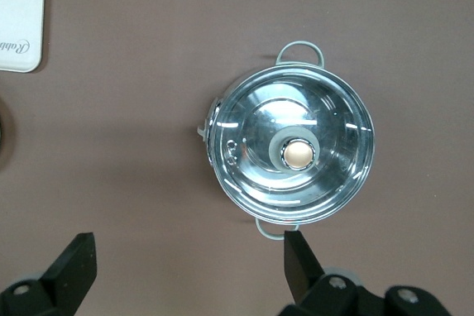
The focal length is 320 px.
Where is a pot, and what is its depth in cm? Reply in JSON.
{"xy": [293, 152], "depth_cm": 42.1}
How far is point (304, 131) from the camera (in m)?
0.435
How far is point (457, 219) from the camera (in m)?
0.597
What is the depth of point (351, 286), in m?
0.101
